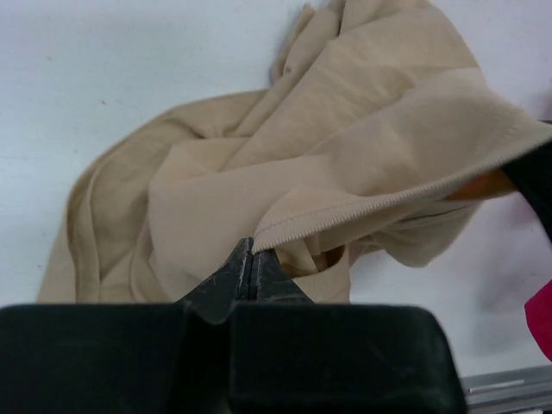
Q1. Is the point at column 431, row 281 more than 700 mm from where the picture was taken? (Y/N)
A1. N

Q2. Need depth of the point at column 544, row 321 from the camera. In millimeters, please.
A2. 291

Q3. Which object, the point at column 485, row 282 or the point at column 144, row 109, has more distance to the camera?
A3. point at column 485, row 282

Q4. Say whether the point at column 303, row 54 is located less than 500 mm from the camera that shot this. (Y/N)
A4. Y

Q5. What is the true 3D distance from the point at column 530, row 268 to the point at column 144, row 109 in millimeters?
A5. 422

Q6. Tell me the distance from the viewpoint to the point at column 327, row 106. In millimeters, please.
A6. 243

Q7. The point at column 530, row 268 — depth in millimeters?
A7. 366

